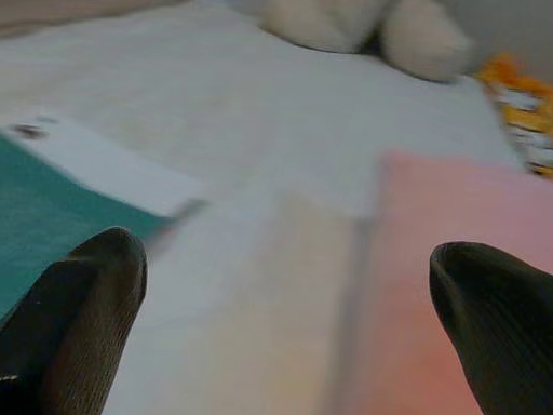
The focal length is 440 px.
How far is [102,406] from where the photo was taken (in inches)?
3.02

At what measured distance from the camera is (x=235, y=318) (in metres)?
0.30

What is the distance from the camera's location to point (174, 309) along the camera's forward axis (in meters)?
0.29

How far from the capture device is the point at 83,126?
18.37 inches

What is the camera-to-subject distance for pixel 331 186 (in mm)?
495

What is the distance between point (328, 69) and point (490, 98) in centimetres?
38.5

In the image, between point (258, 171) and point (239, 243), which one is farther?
point (258, 171)

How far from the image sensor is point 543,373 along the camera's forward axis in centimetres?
6.7

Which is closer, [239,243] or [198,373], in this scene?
[198,373]

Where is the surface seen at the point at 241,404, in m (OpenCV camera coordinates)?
(-0.020, 0.113, 0.248)

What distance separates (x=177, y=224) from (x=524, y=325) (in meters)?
0.32

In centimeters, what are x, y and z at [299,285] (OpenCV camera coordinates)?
(1.8, 6.2, 34.3)

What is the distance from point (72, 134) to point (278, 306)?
0.938 ft

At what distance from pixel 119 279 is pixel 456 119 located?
0.85 metres

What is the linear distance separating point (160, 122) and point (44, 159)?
163 mm

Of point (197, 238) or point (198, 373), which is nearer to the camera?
point (198, 373)

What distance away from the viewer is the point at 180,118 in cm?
54.9

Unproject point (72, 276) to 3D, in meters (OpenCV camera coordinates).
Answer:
(-0.034, 0.012, 0.071)

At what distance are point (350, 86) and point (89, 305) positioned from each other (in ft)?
2.70

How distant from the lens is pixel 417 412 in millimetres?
148

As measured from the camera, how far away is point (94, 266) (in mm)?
75

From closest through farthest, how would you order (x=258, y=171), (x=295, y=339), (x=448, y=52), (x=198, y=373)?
(x=198, y=373) → (x=295, y=339) → (x=258, y=171) → (x=448, y=52)

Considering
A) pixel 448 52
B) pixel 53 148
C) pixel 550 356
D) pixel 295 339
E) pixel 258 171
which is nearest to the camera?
pixel 550 356
